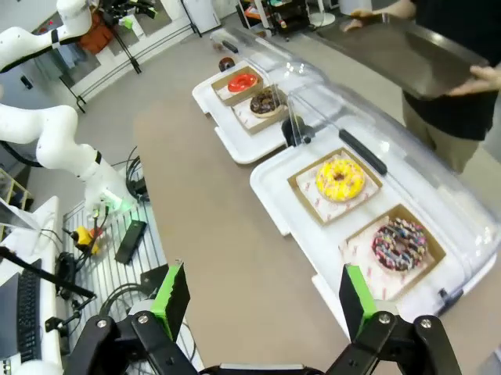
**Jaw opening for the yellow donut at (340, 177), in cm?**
9.5 cm.

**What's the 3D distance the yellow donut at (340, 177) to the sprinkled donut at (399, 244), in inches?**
7.4 in.

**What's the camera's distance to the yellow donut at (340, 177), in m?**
0.547 m.

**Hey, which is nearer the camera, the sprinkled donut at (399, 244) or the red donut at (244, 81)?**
The sprinkled donut.

